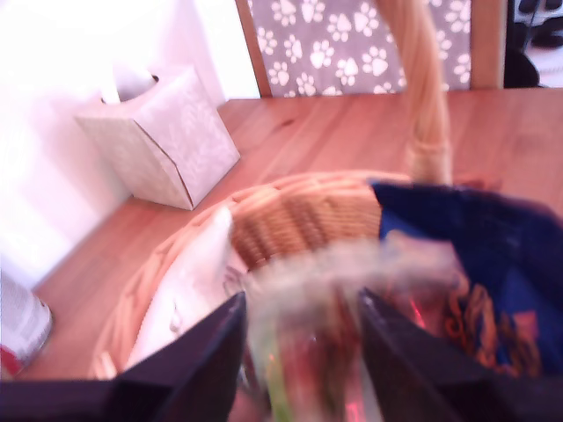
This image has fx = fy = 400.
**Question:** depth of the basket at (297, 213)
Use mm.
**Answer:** 218

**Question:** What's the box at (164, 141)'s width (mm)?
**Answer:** 139

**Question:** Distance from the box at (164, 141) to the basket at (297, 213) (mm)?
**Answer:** 229

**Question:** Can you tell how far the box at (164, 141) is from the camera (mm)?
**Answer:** 395

